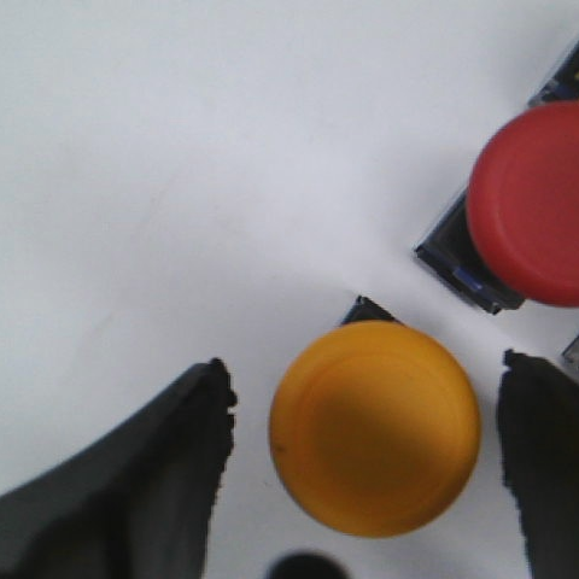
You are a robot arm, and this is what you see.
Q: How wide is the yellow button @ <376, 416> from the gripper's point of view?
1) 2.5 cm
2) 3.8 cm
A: 2)
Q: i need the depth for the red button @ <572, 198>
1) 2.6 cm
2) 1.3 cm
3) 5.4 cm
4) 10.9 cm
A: 4)
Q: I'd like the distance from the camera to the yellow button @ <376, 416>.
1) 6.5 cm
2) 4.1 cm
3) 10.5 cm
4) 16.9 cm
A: 3)
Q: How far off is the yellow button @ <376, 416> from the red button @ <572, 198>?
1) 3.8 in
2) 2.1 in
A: 2)
